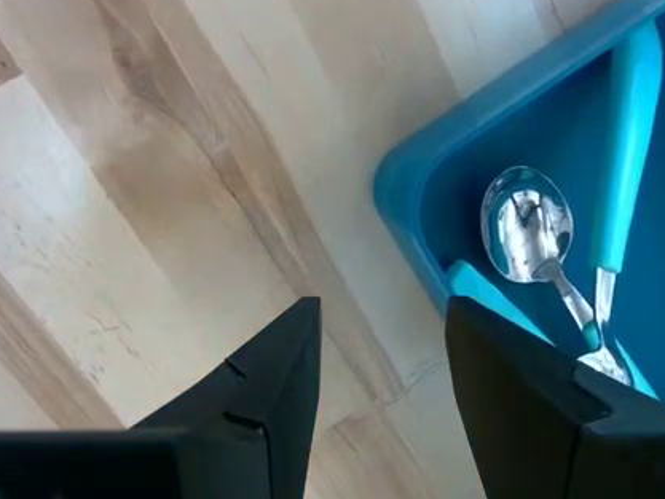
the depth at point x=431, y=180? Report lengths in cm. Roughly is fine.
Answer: 21 centimetres
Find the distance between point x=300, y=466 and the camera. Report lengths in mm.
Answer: 82 millimetres
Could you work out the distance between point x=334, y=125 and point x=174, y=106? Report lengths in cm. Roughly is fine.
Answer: 6 centimetres
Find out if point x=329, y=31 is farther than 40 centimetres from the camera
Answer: No
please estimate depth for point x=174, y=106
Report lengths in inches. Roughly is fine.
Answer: 7 inches
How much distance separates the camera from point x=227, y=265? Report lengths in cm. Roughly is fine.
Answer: 20 centimetres
